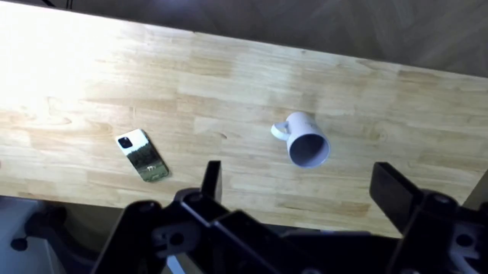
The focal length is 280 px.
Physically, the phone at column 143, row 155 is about 14.9 cm in length.
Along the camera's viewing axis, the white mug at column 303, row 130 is 56.0 cm out.
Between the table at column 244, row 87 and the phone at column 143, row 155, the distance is 30.9 cm.
